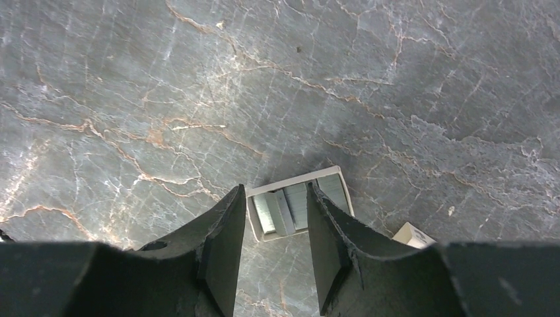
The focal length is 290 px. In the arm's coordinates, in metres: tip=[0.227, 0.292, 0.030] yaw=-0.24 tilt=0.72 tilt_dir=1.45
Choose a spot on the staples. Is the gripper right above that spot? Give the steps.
Staples: at (294, 206)
Spot straight below the gripper: (279, 181)
Offset right in the image ≈ 0.009 m
Offset up in the image ≈ -0.015 m
Image right, in the arm's axes = (cos(yaw), sin(yaw)) = (cos(-0.24), sin(-0.24)) = (0.971, -0.238)
Image up, in the arm's axes = (-sin(yaw), cos(yaw)) = (0.238, 0.971)
Move = offset right × image right + offset up × image up = 0.009 × (0.971, -0.238) + (-0.015) × (0.238, 0.971) = (0.005, -0.017) m
New position = tip + move = (0.227, 0.292) + (0.005, -0.017) = (0.232, 0.275) m
Length of the move = √(0.005² + (-0.017)²) = 0.018 m
Lined up (within 0.02 m)? 0.018 < 0.02, so yes
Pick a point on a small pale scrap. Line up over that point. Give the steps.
Small pale scrap: at (411, 234)
Spot straight below the gripper: (279, 181)
Offset right in the image ≈ 0.074 m
Offset up in the image ≈ -0.026 m
Image right, in the arm's axes = (cos(yaw), sin(yaw)) = (cos(-0.24), sin(-0.24)) = (0.971, -0.238)
Image up, in the arm's axes = (-sin(yaw), cos(yaw)) = (0.238, 0.971)
Move = offset right × image right + offset up × image up = 0.074 × (0.971, -0.238) + (-0.026) × (0.238, 0.971) = (0.066, -0.043) m
New position = tip + move = (0.227, 0.292) + (0.066, -0.043) = (0.293, 0.249) m
Length of the move = √(0.066² + (-0.043)²) = 0.079 m
Already lined up (within 0.02 m)? 0.079 ≥ 0.02, so no
